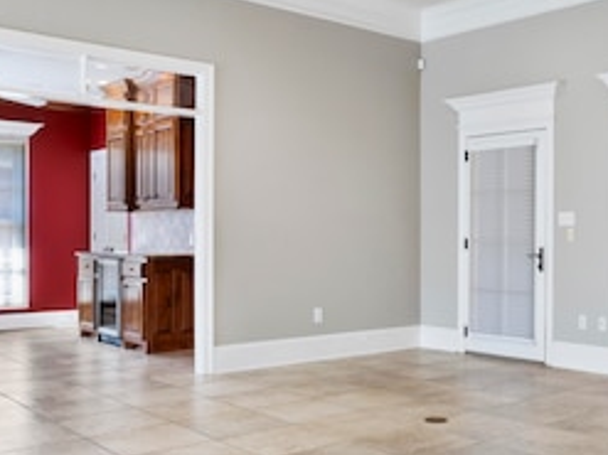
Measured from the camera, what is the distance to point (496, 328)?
23.9 ft

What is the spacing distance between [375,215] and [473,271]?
1.17 metres

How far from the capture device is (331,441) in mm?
4492

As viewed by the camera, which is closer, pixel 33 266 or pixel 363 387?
pixel 363 387

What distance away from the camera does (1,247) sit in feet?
35.9

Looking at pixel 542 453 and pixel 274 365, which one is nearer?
pixel 542 453

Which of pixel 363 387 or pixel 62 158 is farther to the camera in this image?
pixel 62 158

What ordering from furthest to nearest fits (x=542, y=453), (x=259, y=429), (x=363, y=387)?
1. (x=363, y=387)
2. (x=259, y=429)
3. (x=542, y=453)

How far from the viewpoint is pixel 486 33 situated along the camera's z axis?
7440 mm

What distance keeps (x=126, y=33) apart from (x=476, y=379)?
398cm

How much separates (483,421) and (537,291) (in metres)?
2.37

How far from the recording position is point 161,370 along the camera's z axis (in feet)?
23.6

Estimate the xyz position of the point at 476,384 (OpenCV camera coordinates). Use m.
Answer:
(1.41, 1.28, 6.01)

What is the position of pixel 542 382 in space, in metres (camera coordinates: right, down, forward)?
(1.97, 1.28, 6.01)

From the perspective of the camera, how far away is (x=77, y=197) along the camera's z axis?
1138cm

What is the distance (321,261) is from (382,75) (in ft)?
6.76

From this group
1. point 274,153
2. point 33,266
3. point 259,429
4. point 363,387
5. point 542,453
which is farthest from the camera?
point 33,266

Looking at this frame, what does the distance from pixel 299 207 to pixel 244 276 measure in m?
0.85

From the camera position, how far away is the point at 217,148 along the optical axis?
6.87 m

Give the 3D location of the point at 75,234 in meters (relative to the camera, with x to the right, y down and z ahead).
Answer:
(-3.07, 0.11, 11.35)

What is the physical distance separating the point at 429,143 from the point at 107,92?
413cm

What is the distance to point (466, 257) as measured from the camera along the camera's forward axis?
7.62 metres

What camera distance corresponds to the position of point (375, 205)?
781 centimetres
